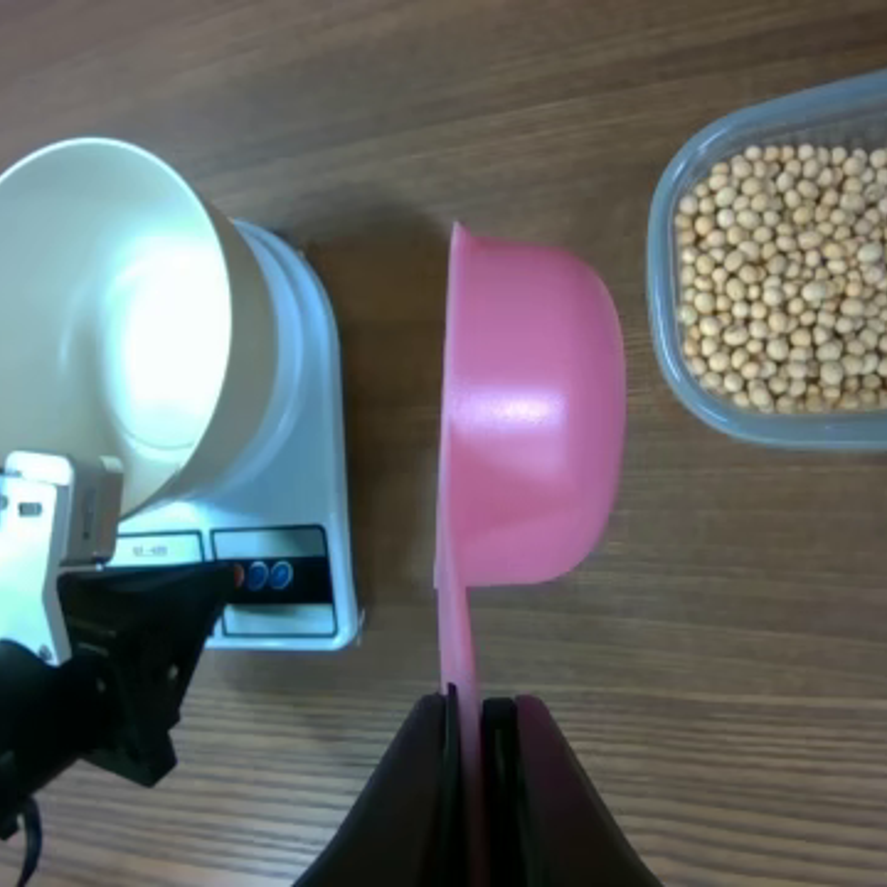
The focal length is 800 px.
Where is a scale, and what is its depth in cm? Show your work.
Position in the image: (262, 521)
Opposite edges: (213, 647), (334, 322)
Size in pixels = √((334 - 213)² + (647 - 322)²) = 347 px
Actual size ≈ 17.8 cm
Distance from the camera = focal length · actual size / size in pixels = 800 · 17.8 / 347 = 41.0 cm
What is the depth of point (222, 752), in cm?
42.2
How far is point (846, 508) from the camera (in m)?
0.322
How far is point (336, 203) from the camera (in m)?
0.412
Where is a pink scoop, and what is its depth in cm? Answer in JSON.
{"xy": [526, 513], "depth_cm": 10.5}
